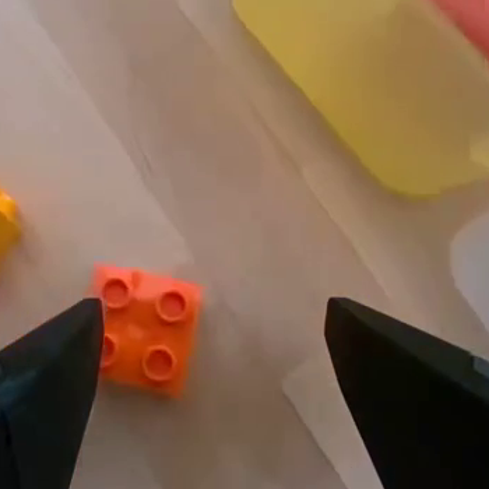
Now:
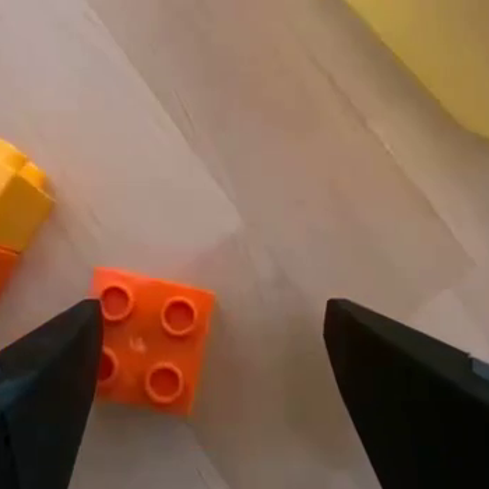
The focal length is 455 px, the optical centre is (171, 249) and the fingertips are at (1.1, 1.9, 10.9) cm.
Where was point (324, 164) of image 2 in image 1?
[262, 205]
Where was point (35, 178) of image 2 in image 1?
[6, 207]
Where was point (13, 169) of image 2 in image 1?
out of view
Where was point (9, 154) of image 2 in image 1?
out of view
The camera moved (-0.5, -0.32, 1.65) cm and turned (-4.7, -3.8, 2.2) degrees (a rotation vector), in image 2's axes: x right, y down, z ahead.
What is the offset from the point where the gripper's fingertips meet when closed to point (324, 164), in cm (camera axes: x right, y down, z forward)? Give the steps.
Same point in image 1: (262, 205)
Lens distortion: small
Without the rotation = (262, 205) rotated by (4.7, 3.8, -2.2) degrees = (293, 162)
Shift in x = 293 - 324 = -31 px
Pixels from centre = 293 - 171 = 122 px
Depth = (focal length × move right - pixels from centre × move ahead) / shift = (455 × (-0.5) - 122 × 1.65) / (-31) = (-227.5 - 201.3) / (-31) = -428.8 / (-31) = 13.8 cm
Right of the camera = (x - centre x) × depth / focal length = (324 - 171) × 13.8 / 455 = 4.6 cm
Down from the camera = (y - centre y) × depth / focal length = (164 - 249) × 13.8 / 455 = -2.6 cm
From the fingertips = (right, down, depth) - fingertips = (4.6, -2.6, 13.8) - (1.1, 1.9, 10.9) = (3.5, -4.5, 2.9) cm
Would closing now pinch that exact spot? no
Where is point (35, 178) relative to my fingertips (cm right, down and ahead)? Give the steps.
Same point in image 1: (6, 207)
Lens distortion: small
Without the rotation = (6, 207) rotated by (4.7, 3.8, -2.2) degrees = (36, 176)
Shift in y = 176 - 178 = -2 px, too small to triangulate
Depth ≈ 12.6 cm
Right of the camera = (x - centre x) × depth / focal length = (35 - 171) × 12.6 / 455 = -3.8 cm
Down from the camera = (y - centre y) × depth / focal length = (178 - 249) × 12.6 / 455 = -2.0 cm
From the fingertips = (right, down, depth) - fingertips = (-3.8, -2.0, 12.6) - (1.1, 1.9, 10.9) = (-4.9, -3.9, 1.7) cm
Would closing now pinch that exact spot? no
